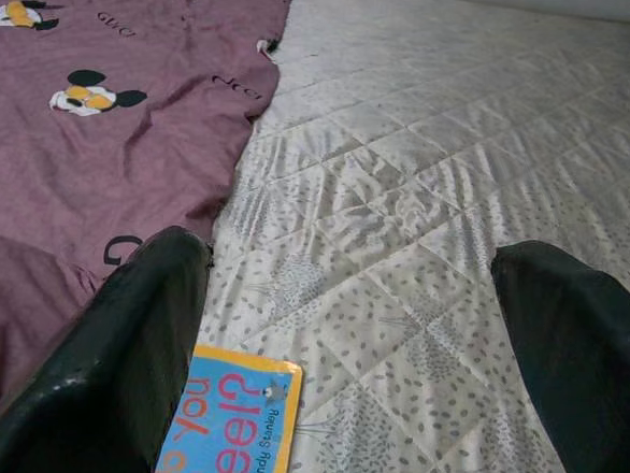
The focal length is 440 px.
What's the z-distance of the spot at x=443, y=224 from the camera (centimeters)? 59.0 centimeters.
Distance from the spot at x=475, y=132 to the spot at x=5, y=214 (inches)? 27.8 inches.
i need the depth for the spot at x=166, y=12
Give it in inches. 35.5 inches.
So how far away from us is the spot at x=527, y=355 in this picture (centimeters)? 8.9 centimeters.
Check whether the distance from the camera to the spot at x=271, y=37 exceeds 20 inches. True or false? True.
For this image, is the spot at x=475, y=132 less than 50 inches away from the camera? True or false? True.
